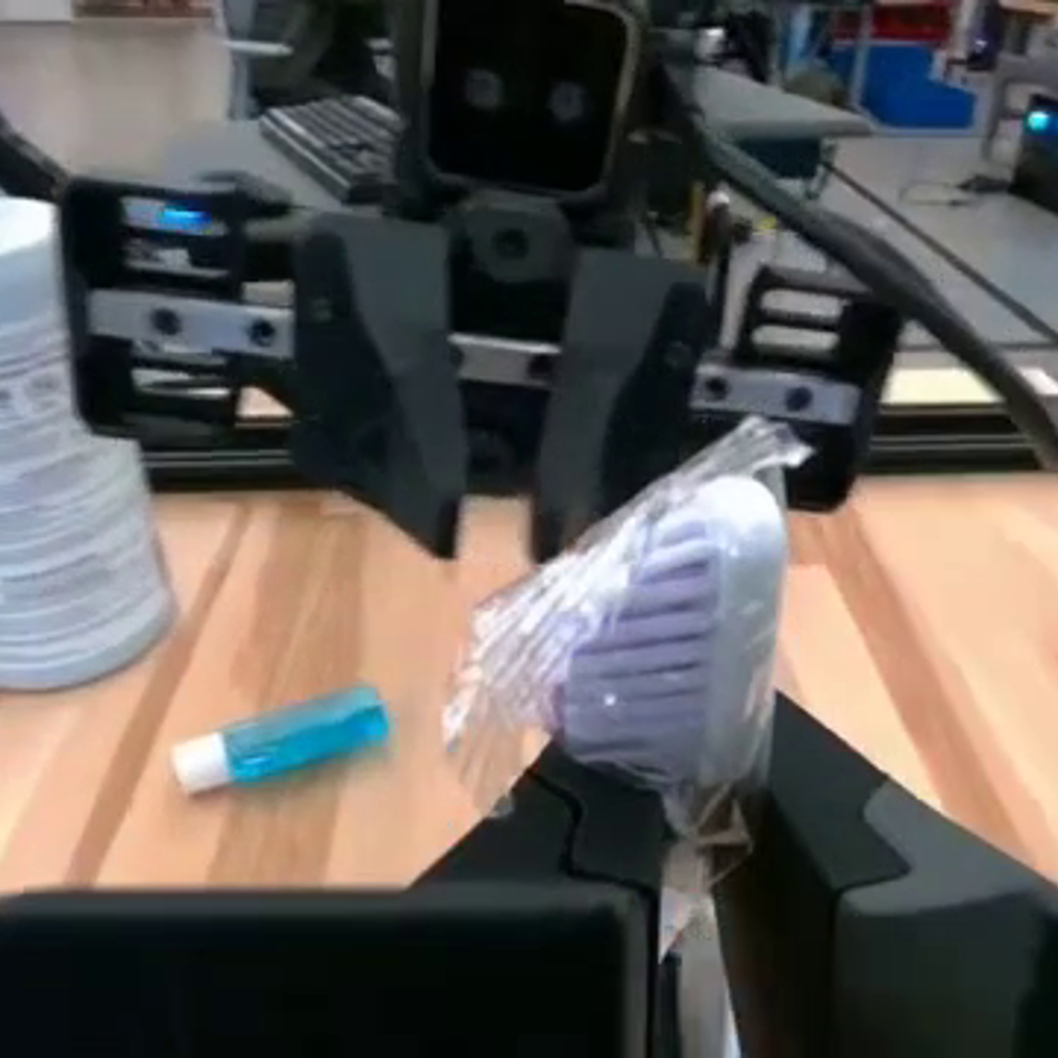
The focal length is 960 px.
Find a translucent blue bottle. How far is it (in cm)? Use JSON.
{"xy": [324, 730], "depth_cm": 42.5}
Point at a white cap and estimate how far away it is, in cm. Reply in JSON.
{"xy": [198, 759], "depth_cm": 40.8}
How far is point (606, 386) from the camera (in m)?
0.173
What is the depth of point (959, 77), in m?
5.330
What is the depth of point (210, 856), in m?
0.387
